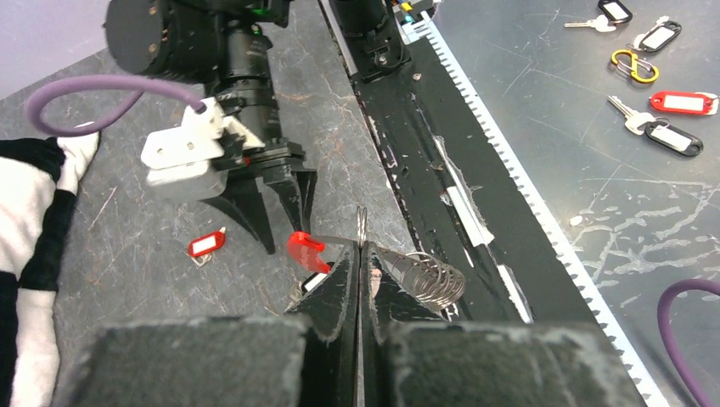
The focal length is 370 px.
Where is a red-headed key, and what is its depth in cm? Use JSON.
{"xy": [668, 101], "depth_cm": 35.5}
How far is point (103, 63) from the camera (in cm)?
67.2
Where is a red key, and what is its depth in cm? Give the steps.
Position in the image: (210, 242)
Edges: (188, 252), (224, 236)
Apparent size = √((224 - 188)² + (252 - 236)²) = 39 px
Actual size ≈ 4.8 cm
Depth = focal length × actual size / apparent size = 370 × 4.8 / 39 = 45.5 cm
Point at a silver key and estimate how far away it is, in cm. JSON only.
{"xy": [599, 23], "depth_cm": 41.7}
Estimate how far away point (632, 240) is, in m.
0.32
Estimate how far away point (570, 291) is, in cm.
31.4
